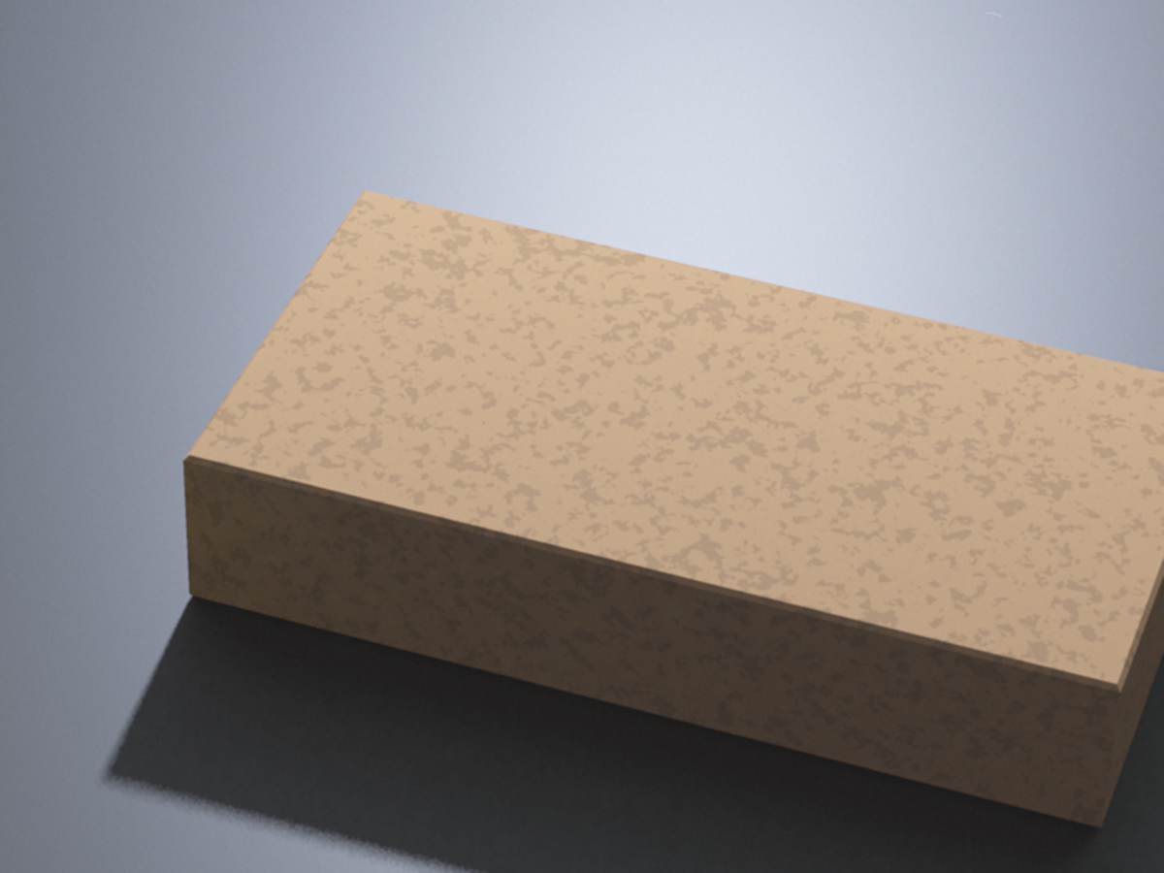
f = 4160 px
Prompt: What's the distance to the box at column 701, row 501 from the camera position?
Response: 63.1 cm

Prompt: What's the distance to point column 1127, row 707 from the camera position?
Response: 61.6 cm

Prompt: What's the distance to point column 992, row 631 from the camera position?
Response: 61.0 cm

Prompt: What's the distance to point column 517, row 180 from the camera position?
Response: 74.3 cm

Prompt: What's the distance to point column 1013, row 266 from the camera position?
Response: 72.7 cm

